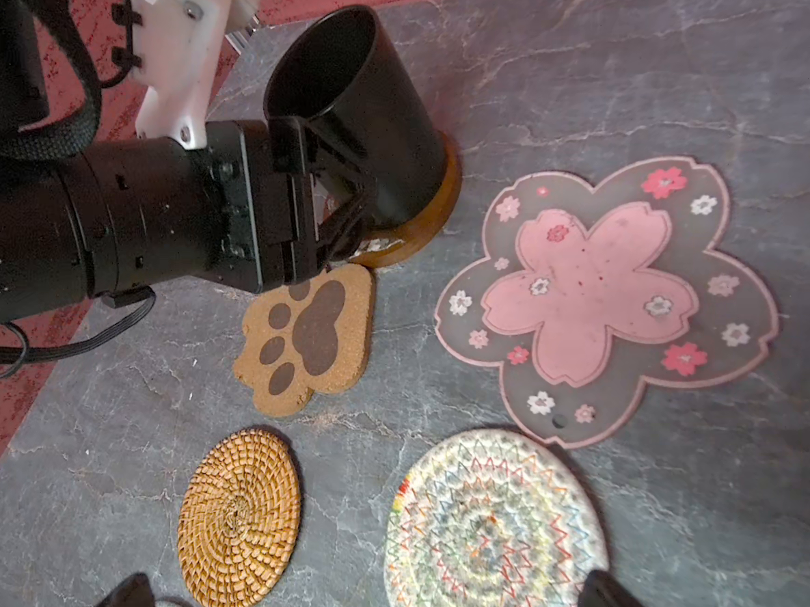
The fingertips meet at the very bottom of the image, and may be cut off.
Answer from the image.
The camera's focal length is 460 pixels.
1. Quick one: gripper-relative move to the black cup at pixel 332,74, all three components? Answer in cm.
Left: 1 cm, then up: 10 cm, then forward: 28 cm
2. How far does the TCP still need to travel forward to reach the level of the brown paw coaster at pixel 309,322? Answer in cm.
24 cm
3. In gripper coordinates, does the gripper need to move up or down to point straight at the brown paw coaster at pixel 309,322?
Down
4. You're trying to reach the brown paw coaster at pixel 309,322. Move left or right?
Left
